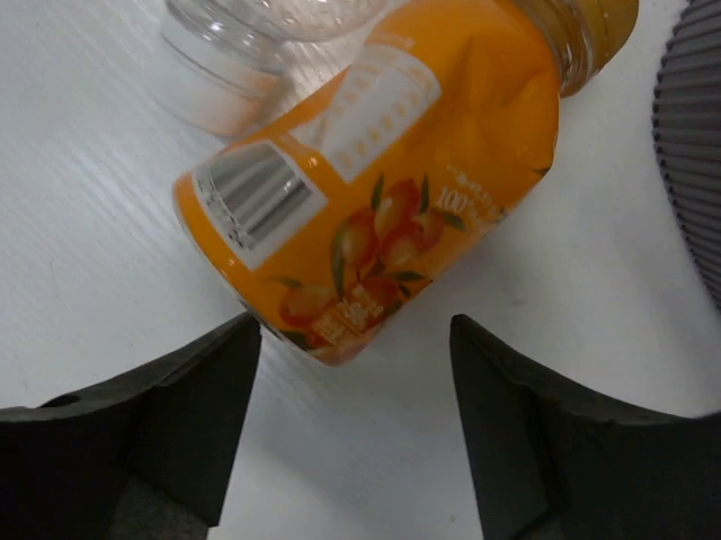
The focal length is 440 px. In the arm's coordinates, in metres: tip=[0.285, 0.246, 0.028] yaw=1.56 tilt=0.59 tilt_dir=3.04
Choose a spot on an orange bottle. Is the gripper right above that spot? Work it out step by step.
Orange bottle: at (329, 216)
Spot straight below the gripper: (352, 308)
Gap right in the picture ≈ -0.004 m
Gap up in the picture ≈ 0.046 m
Picture right, in the arm's axes = (cos(yaw), sin(yaw)) = (cos(1.56), sin(1.56)) = (0.011, 1.000)
Picture up, in the arm's axes = (-sin(yaw), cos(yaw)) = (-1.000, 0.011)
Move = gap right × picture right + gap up × picture up = -0.004 × (0.011, 1.000) + 0.046 × (-1.000, 0.011) = (-0.046, -0.003) m
New position = tip + move = (0.285, 0.246) + (-0.046, -0.003) = (0.239, 0.243) m
Distance to move = √((-0.046)² + (-0.003)²) = 0.046 m
Lined up (within 0.02 m)? 0.046 ≥ 0.02, so no
